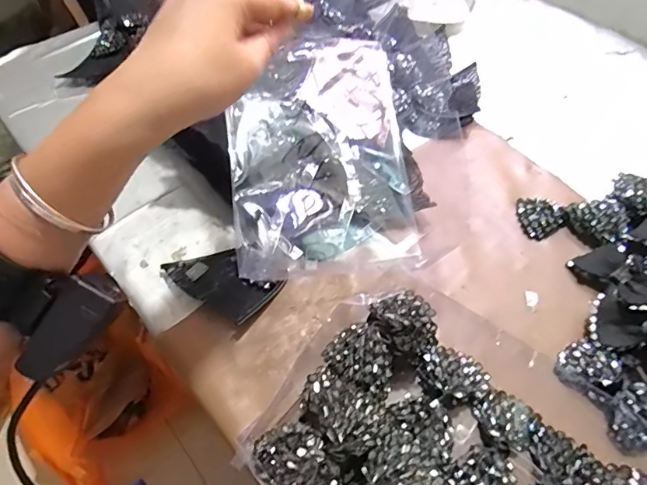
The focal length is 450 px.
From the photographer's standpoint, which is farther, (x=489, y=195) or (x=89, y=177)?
(x=489, y=195)

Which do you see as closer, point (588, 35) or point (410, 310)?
point (410, 310)

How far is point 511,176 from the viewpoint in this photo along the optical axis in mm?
533

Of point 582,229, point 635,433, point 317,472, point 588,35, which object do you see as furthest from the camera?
point 588,35

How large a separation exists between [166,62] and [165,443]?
0.897 metres

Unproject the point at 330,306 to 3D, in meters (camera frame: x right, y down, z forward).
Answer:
(0.006, 0.062, 0.429)

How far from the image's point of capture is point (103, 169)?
9.80 inches

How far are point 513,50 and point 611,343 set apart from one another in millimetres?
455

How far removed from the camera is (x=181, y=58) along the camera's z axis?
0.801ft

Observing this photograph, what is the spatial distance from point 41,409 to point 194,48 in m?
0.969

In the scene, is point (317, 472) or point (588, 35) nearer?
point (317, 472)

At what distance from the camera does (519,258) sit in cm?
46.2

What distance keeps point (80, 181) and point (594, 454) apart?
1.372 feet

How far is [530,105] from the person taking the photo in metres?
0.588

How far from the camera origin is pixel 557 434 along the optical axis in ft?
1.178

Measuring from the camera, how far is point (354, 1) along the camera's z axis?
694mm

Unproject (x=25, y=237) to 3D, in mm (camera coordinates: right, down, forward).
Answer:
(-168, -3, 251)

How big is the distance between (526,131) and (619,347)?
29.3cm

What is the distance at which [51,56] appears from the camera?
0.669 m

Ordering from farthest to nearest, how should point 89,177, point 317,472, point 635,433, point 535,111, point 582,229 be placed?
point 535,111, point 582,229, point 635,433, point 317,472, point 89,177

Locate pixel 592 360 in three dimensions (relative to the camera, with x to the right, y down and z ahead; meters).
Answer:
(0.231, 0.101, 0.382)

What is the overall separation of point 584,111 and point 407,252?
0.355 m

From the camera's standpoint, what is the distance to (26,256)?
255mm
